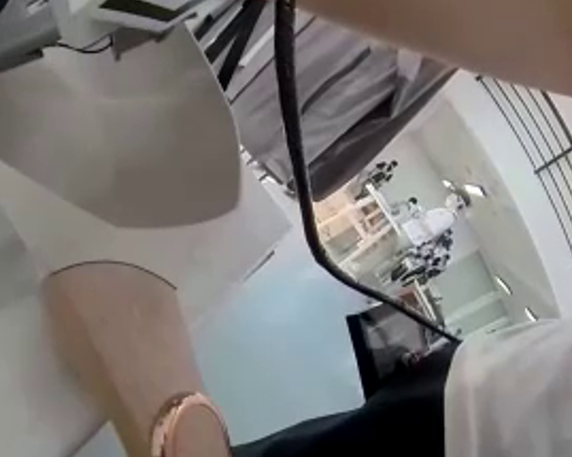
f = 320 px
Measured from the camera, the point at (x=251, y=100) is 80 cm away.
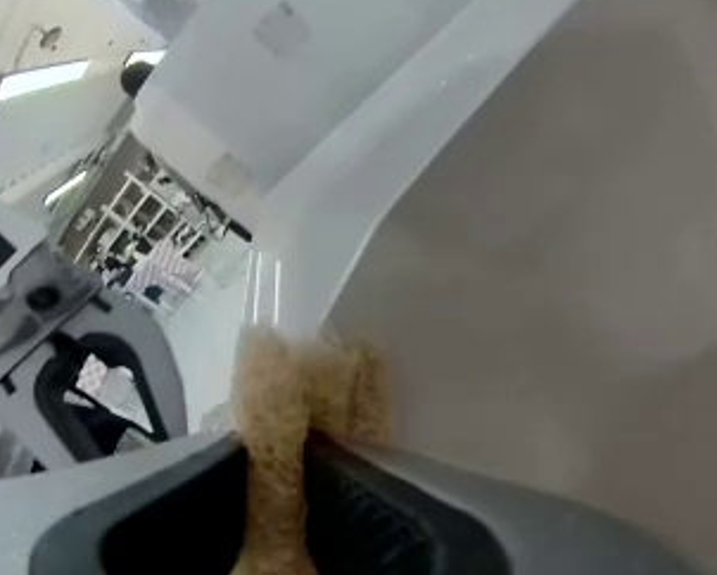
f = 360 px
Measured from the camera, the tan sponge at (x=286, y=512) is 10 cm away.
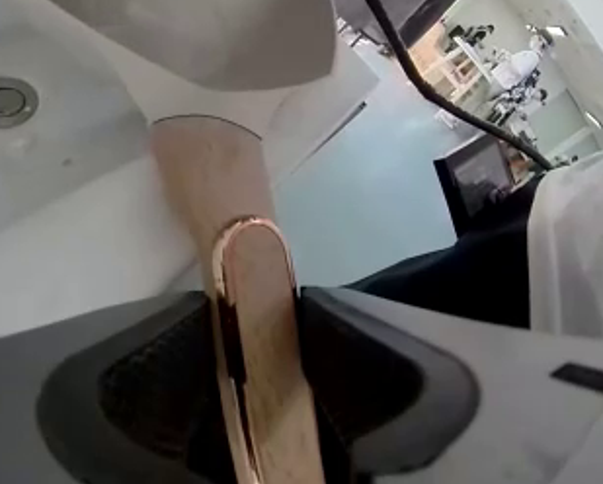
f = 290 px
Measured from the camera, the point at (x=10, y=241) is 15 cm away.
